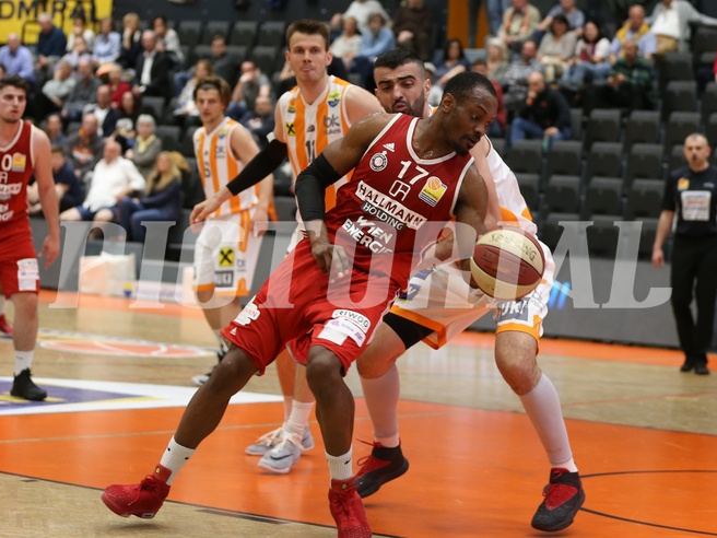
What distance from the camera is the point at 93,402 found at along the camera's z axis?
7579 millimetres

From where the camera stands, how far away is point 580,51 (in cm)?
1647

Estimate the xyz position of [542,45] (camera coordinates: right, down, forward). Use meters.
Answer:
(2.69, -3.27, 16.88)

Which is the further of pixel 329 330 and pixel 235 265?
pixel 235 265

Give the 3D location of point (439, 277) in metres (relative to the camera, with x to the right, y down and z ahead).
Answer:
(0.38, 0.04, 5.40)

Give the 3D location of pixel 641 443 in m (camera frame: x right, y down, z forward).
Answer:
(1.71, 1.05, 6.96)

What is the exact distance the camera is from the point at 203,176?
917 centimetres

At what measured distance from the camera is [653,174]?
47.7ft

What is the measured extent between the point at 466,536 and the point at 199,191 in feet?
43.2

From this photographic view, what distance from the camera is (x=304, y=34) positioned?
626 centimetres

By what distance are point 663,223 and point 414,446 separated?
17.9 feet

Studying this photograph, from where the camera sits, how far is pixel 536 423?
498 centimetres

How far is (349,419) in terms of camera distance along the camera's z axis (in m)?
4.45

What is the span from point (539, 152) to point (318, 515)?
1100cm

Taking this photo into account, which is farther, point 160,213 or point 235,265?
point 160,213

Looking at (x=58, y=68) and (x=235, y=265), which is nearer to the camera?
(x=235, y=265)

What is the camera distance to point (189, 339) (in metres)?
12.2

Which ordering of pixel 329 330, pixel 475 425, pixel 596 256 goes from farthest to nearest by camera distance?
pixel 596 256 → pixel 475 425 → pixel 329 330

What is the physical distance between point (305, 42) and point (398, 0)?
14.7 meters

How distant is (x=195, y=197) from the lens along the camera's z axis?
17.3 meters

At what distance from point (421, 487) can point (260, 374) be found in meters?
1.28

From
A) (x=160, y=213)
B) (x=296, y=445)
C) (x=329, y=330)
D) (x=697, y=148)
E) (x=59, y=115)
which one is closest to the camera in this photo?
(x=329, y=330)

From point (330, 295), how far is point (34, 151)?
12.9ft
